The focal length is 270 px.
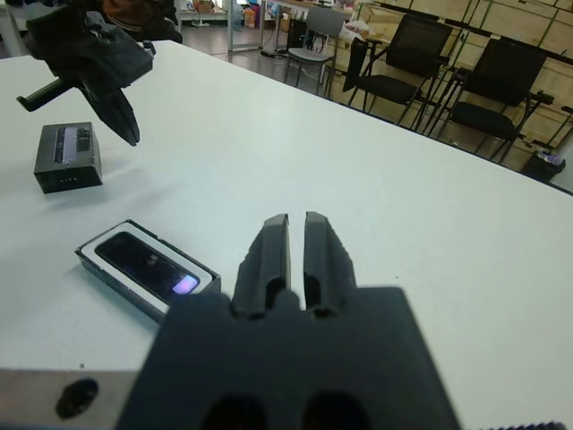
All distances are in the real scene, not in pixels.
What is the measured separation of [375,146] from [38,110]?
1.838 ft

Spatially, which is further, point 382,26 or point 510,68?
point 382,26

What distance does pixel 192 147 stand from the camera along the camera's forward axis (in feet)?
1.29

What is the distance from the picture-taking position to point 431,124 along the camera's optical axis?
94.28 inches

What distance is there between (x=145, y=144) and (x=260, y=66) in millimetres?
3481

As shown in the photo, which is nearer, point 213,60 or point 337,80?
point 213,60

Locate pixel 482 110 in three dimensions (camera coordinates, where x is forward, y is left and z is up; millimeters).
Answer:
(2072, -1467, 938)

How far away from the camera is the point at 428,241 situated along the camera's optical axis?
326mm

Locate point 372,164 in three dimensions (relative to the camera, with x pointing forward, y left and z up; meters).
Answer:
(0.448, -0.130, 0.110)

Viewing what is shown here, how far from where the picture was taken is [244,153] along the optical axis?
1.331ft

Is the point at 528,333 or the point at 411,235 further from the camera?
the point at 411,235

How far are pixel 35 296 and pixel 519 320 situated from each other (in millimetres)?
427

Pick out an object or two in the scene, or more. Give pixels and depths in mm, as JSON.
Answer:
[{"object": "lid", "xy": [67, 155], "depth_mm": 287}, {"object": "box", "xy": [144, 270], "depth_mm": 207}]

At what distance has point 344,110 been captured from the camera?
2.030ft

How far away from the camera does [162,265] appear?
8.38 inches

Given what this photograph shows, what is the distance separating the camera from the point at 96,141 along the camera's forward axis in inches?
13.25

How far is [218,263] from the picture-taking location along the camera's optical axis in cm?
24.8

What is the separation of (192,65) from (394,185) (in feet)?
2.02
